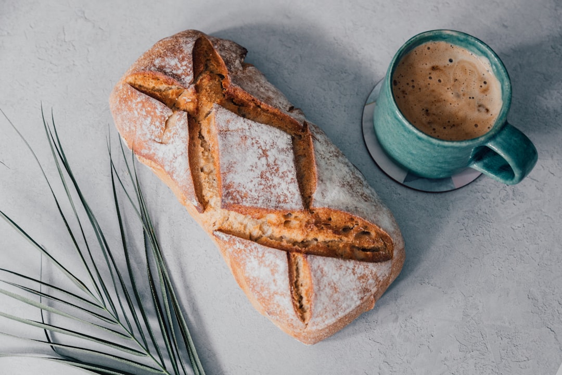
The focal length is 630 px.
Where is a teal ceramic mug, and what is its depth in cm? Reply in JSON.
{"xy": [450, 147], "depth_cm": 43.1}
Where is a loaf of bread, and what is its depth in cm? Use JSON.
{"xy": [260, 183], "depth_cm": 45.7}
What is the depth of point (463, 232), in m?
0.53
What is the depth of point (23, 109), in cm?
55.6
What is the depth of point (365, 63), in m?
0.54
